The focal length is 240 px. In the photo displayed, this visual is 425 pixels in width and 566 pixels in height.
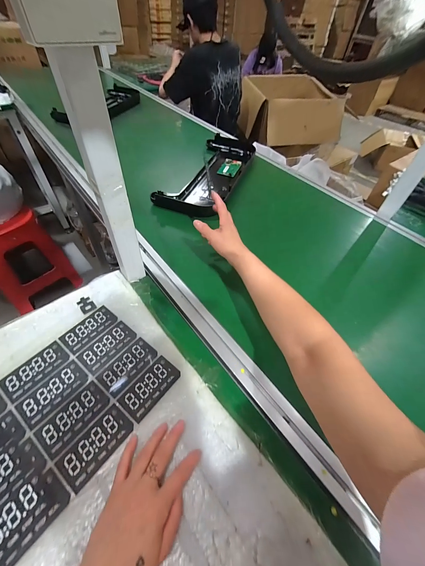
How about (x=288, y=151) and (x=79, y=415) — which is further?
(x=288, y=151)

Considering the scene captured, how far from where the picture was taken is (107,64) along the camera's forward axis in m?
1.72

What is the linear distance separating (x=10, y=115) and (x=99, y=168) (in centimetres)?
142.5

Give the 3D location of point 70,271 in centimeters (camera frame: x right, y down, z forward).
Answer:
(-84.1, -6.6, 141.3)

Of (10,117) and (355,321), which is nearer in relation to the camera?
(355,321)

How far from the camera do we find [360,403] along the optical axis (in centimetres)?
23.0

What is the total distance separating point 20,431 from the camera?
32.5 centimetres

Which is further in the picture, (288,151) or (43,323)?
(288,151)

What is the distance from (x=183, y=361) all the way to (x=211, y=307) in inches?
4.92

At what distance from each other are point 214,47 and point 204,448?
182.4 centimetres

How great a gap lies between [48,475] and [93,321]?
220 millimetres

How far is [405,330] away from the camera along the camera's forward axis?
53.6 cm

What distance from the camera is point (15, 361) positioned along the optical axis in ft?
1.26

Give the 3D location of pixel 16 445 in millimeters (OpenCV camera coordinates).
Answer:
(-258, 213, 315)

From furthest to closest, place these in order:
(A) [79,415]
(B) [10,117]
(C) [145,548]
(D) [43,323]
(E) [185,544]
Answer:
(B) [10,117] → (D) [43,323] → (A) [79,415] → (E) [185,544] → (C) [145,548]

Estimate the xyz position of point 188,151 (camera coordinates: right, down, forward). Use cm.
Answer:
(-14.2, -78.3, 142.8)

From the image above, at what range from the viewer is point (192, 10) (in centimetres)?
128.6

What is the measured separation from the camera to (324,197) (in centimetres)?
76.2

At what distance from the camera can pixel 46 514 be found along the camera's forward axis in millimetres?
275

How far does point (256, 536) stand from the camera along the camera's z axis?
27.4 centimetres

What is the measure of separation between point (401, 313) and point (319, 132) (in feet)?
5.22

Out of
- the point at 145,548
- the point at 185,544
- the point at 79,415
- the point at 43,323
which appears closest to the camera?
the point at 145,548

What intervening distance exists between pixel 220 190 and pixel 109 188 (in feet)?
1.51
